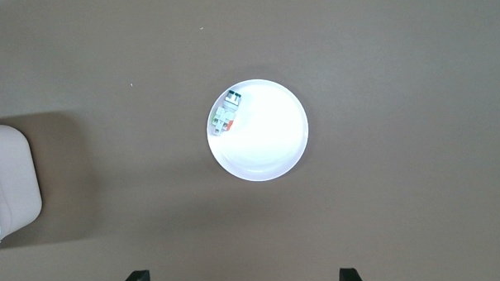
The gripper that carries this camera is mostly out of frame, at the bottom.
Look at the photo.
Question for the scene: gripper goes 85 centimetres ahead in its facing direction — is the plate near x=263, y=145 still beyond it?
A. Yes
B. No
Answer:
B. No
